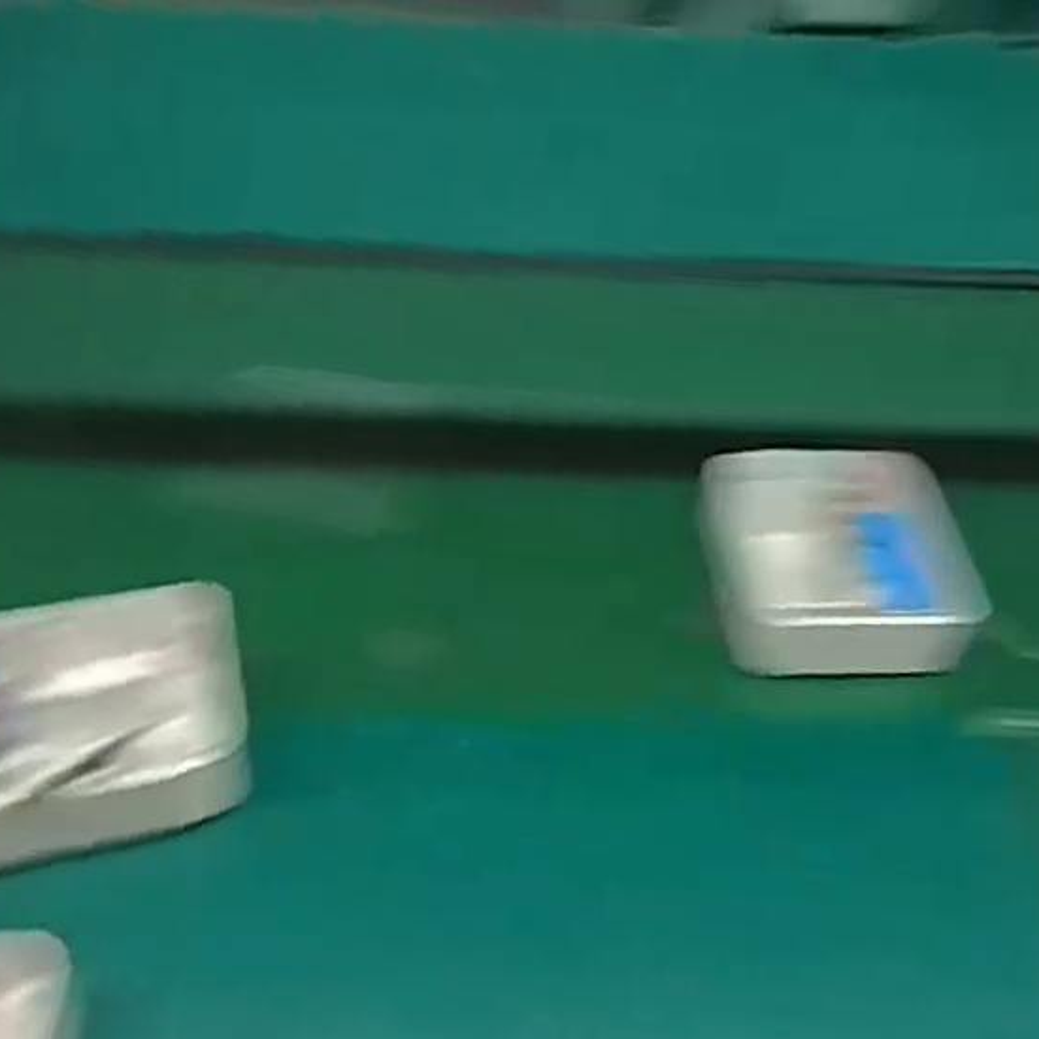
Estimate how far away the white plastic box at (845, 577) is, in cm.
60.5
